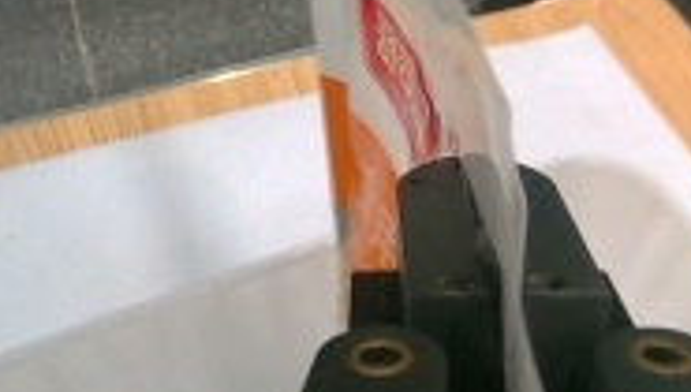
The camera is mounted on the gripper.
* **depth at the surface at (x=72, y=278):** 0.32 m
* **straight-line distance the surface at (x=155, y=143) to the surface at (x=599, y=240):** 0.20 m
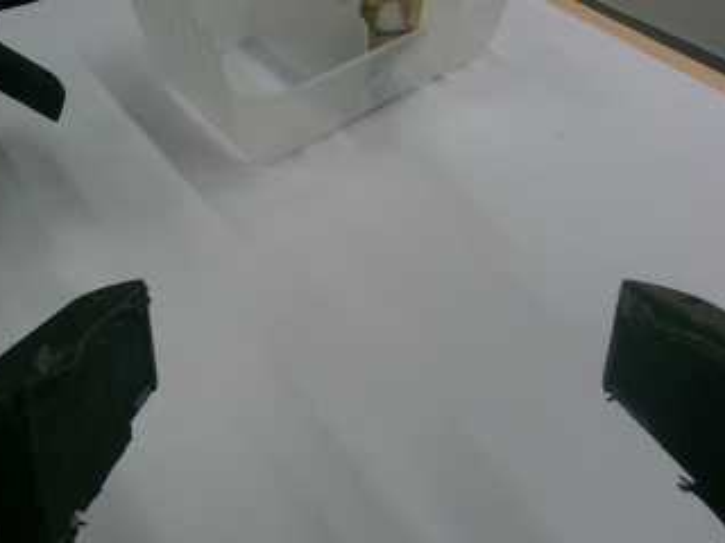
* **depth at the surface at (x=533, y=30):** 0.39 m
* **straight-line distance the surface at (x=667, y=390) to the surface at (x=1, y=320):** 0.26 m
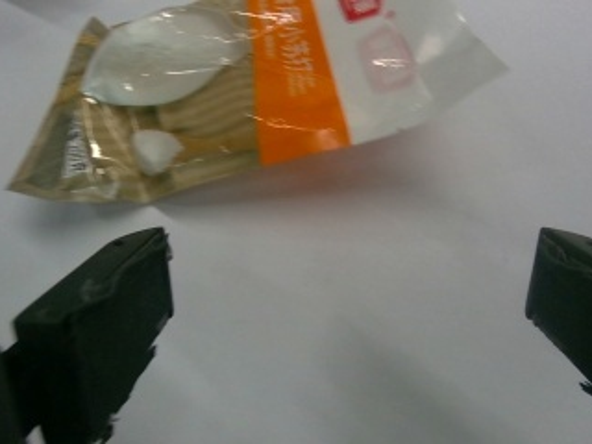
* **depth at the surface at (x=124, y=49):** 0.20 m
* **straight-line distance the surface at (x=124, y=49) to the snack bag at (x=263, y=95):** 0.08 m
